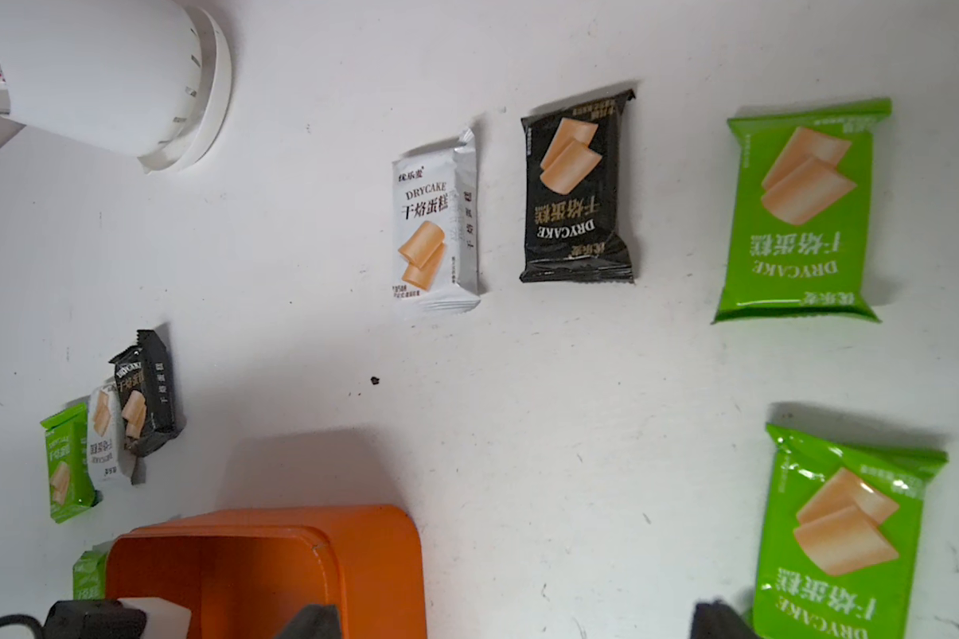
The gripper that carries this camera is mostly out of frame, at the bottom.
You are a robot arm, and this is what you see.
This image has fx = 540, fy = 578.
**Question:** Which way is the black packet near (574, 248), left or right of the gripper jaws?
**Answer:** For the black packet near (574, 248), it's right.

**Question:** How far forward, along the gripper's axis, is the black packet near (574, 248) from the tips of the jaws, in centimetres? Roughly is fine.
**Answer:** Roughly 16 centimetres.

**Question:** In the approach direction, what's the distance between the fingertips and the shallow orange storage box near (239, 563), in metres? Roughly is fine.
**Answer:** Around 0.17 metres to go.

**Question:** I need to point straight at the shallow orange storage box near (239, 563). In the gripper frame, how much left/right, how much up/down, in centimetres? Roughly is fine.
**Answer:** It's 17 centimetres to the left and 19 centimetres down.

